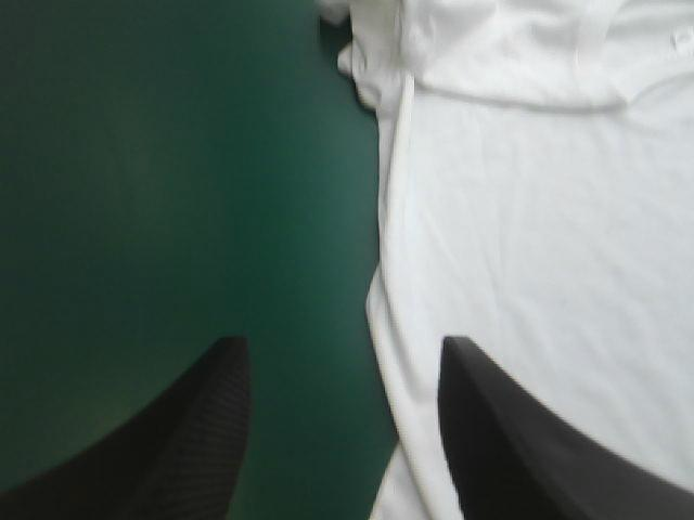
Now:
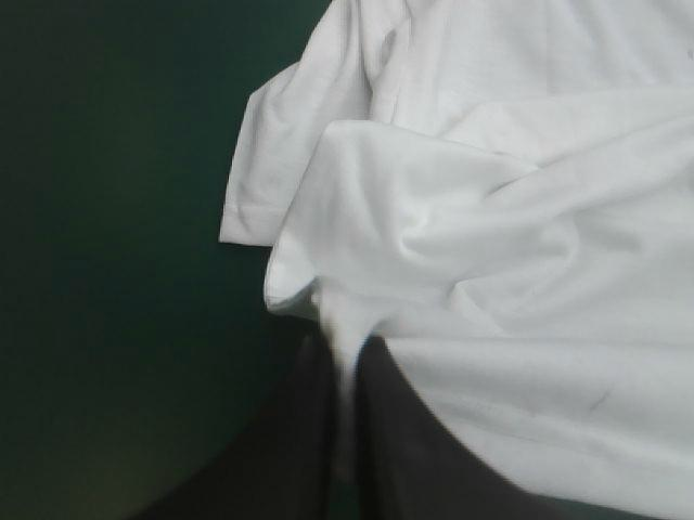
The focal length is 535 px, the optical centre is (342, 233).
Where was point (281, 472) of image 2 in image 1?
on the gripper
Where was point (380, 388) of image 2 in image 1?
on the gripper
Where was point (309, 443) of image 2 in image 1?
on the gripper
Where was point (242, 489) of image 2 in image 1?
on the gripper
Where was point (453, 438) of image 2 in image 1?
on the gripper
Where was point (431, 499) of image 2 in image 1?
on the gripper
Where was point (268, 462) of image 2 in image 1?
on the gripper
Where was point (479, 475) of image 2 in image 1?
on the gripper
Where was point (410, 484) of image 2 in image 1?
on the gripper
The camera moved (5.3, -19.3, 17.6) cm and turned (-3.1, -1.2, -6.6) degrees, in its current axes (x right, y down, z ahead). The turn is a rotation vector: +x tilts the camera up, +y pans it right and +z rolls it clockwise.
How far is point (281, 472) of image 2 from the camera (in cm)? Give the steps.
Same point in image 1: it moves with the camera, so can't triangulate
Depth by eye: about 6.8 cm
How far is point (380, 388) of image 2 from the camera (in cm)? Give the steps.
Same point in image 1: it moves with the camera, so can't triangulate
Depth by eye: about 9.2 cm
